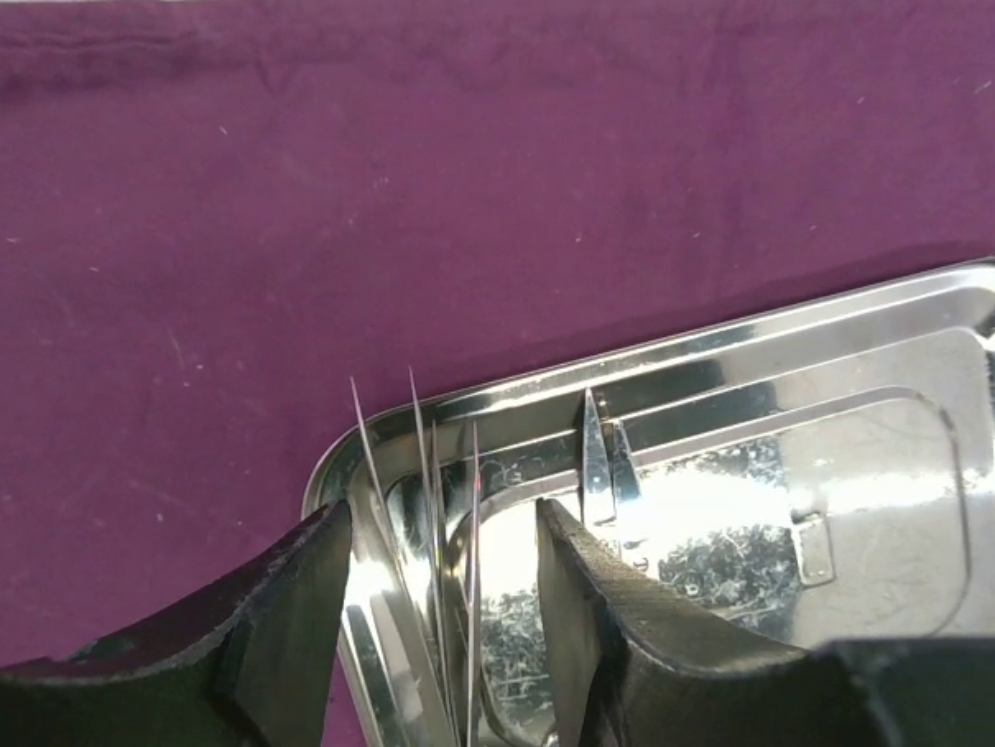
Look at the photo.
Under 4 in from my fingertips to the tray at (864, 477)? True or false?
False.
